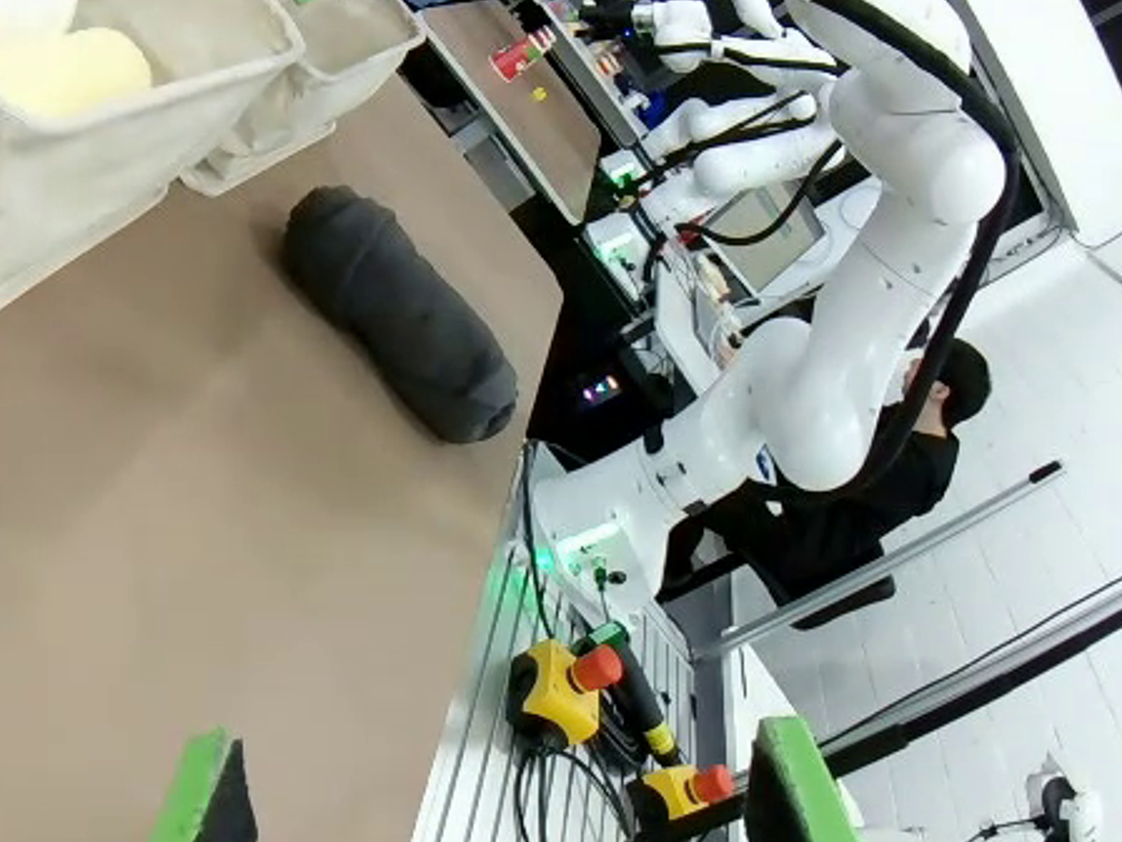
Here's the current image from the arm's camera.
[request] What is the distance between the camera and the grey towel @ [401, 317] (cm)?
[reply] 60.2 centimetres
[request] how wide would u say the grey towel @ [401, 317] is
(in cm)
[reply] 7.5 centimetres
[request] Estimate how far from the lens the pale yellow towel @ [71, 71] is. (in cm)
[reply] 37.8 centimetres
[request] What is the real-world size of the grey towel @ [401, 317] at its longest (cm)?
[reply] 21.6 centimetres
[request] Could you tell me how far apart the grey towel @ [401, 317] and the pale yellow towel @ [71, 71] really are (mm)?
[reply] 281 millimetres
